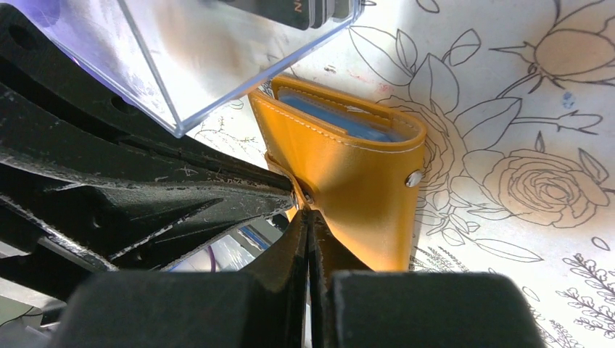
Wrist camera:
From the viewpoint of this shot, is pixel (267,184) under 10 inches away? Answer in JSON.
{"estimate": true}
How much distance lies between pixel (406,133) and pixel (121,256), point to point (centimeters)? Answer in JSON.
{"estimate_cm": 12.2}
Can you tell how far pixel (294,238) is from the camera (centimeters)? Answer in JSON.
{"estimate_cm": 10.7}
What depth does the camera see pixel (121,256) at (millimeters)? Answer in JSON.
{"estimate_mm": 129}
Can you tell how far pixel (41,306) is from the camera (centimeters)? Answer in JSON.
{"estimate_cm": 11.8}
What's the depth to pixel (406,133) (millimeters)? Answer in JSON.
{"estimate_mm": 102}
